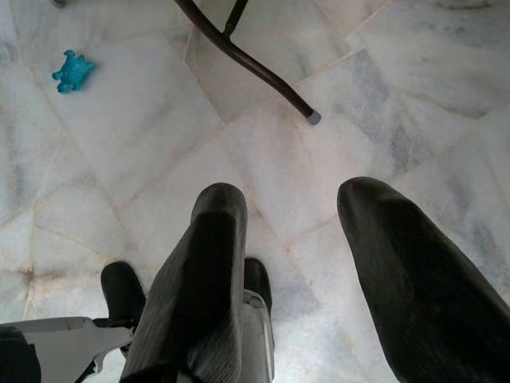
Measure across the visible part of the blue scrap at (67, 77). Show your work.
True size ≈ 9.4 cm
Opposite edges: (58, 91), (82, 55)
Size in the image = sqrt((82 - 58)^2 + (91 - 55)^2) = 43 px
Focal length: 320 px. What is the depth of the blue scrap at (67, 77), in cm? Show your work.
Depth = focal length * true size / size in the image = 320 * 9.4 / 43 = 70.0 cm
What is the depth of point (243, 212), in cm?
9.4
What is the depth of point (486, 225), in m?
0.640
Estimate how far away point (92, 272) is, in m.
0.659
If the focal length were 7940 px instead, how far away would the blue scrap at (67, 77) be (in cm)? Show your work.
Depth = focal length * true size / size in the image = 7940 * 9.4 / 43 = 1735.7 cm
